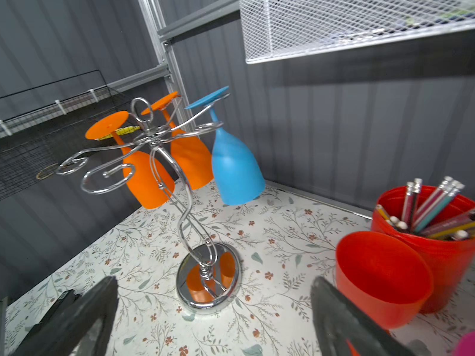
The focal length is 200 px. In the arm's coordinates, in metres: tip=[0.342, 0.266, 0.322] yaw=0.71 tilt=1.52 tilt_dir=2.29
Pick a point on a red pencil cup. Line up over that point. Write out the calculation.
Red pencil cup: at (449, 256)
Spot straight below the gripper: below the picture
Error right in the picture: about 0.249 m
Error up in the picture: about 0.100 m
Picture right, in the arm's axes = (cos(yaw), sin(yaw)) = (cos(0.71), sin(0.71)) = (0.758, 0.652)
Picture up, in the arm's axes = (-sin(yaw), cos(yaw)) = (-0.652, 0.758)
Move = error right * picture right + error up * picture up = 0.249 * (0.758, 0.652) + 0.100 * (-0.652, 0.758) = (0.124, 0.238) m
Target = tip + move = (0.342, 0.266) + (0.124, 0.238) = (0.466, 0.504) m
Length of the move = sqrt(0.124^2 + 0.238^2) = 0.268 m
Already lined up (within 0.02 m)? 0.268 >= 0.02, so no
